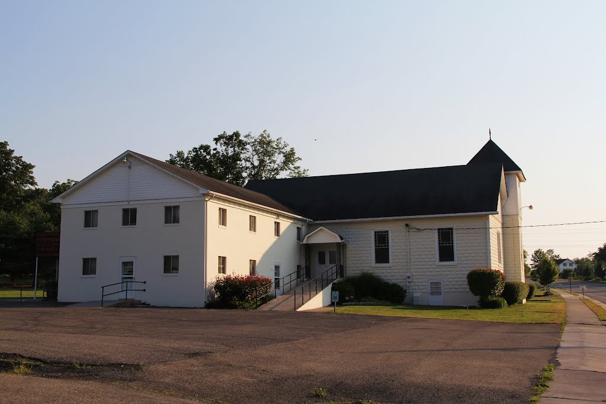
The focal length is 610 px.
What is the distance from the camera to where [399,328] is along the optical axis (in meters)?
19.5

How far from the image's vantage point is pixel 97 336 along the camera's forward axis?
15.3 metres

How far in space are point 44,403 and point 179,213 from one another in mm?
20342

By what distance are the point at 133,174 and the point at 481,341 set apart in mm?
19469

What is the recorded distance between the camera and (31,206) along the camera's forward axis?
67.8m

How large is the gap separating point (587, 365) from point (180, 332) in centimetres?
1024

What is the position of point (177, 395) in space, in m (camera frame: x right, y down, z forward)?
(-1.92, 2.96, 9.26)

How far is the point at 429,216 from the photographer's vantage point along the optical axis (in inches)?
1368

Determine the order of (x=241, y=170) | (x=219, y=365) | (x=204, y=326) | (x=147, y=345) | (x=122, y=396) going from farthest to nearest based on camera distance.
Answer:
(x=241, y=170) → (x=204, y=326) → (x=147, y=345) → (x=219, y=365) → (x=122, y=396)

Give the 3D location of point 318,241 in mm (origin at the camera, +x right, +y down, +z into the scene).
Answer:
(892, 2343, 35812)

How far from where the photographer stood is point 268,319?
70.7ft

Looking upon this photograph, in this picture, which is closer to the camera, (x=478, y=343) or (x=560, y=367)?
(x=560, y=367)

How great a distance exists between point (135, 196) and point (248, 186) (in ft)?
47.8

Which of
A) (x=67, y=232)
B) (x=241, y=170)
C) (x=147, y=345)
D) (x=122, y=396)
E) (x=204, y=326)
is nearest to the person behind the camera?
(x=122, y=396)

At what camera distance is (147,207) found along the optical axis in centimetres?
2914

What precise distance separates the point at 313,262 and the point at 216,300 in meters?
10.6

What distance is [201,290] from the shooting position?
27.3 meters

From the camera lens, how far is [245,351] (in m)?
13.6

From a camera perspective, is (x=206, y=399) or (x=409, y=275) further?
(x=409, y=275)

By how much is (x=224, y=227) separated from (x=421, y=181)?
15144 millimetres

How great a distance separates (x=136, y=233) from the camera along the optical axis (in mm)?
29078

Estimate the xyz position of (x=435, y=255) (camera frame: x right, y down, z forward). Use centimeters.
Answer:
(754, 303, 3453)
